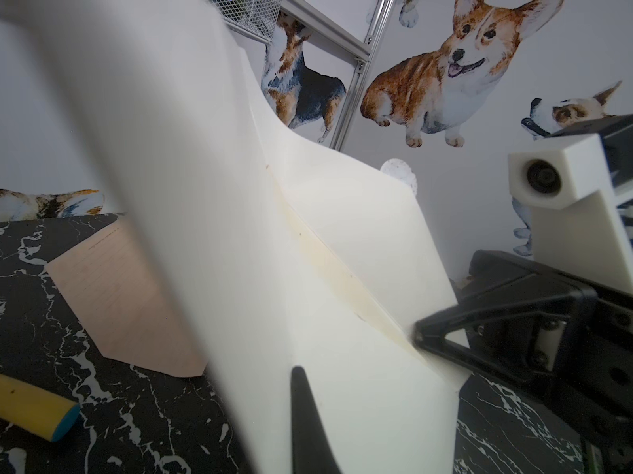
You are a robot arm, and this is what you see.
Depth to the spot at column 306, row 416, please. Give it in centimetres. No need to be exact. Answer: 7 cm
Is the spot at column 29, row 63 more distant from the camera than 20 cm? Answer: Yes
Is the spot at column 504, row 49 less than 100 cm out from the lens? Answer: Yes
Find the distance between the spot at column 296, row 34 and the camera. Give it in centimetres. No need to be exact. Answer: 57 cm
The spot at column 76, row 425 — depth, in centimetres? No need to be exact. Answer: 21 cm
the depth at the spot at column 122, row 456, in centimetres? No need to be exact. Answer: 20 cm
